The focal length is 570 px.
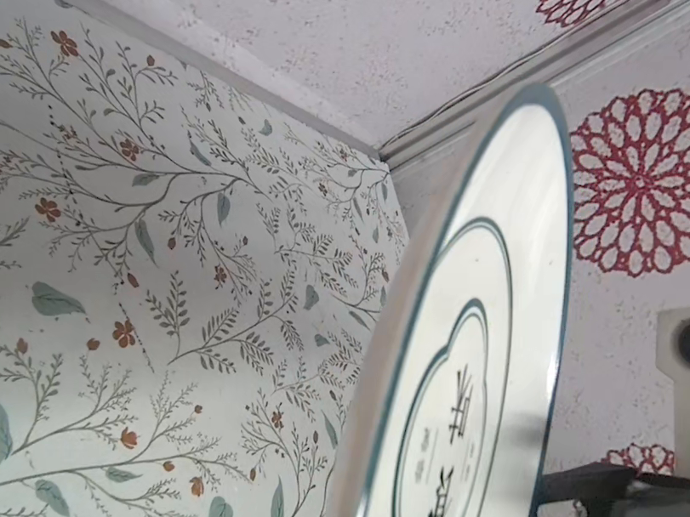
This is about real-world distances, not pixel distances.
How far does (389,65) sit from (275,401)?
42.7 cm

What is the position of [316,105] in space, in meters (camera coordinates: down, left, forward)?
(-0.171, 0.039, 0.706)

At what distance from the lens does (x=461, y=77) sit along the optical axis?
30.42 inches

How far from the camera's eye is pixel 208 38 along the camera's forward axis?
1.827 ft

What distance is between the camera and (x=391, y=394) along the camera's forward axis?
3.09 inches

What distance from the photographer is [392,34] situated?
0.651 meters

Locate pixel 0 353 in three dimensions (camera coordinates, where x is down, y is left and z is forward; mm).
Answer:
(45, 175, 275)

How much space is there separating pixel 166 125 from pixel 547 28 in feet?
1.651

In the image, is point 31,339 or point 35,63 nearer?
point 31,339

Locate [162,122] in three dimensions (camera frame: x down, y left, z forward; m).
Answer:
(-0.098, 0.144, 0.447)

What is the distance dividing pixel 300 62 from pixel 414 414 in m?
0.563

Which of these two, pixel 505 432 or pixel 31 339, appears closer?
pixel 505 432

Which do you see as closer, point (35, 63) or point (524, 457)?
point (524, 457)

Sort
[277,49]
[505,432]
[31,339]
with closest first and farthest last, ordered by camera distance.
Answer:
1. [505,432]
2. [31,339]
3. [277,49]

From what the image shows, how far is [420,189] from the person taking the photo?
86.1 centimetres

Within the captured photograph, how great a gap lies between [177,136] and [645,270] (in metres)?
0.567

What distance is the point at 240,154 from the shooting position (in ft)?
1.708

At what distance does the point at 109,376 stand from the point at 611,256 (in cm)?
62.4

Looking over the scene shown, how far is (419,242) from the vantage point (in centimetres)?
9.1

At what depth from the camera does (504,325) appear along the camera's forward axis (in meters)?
0.185

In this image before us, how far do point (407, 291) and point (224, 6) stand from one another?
516 millimetres

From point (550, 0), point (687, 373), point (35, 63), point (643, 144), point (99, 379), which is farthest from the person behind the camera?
point (643, 144)

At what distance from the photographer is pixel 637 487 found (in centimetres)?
24.4
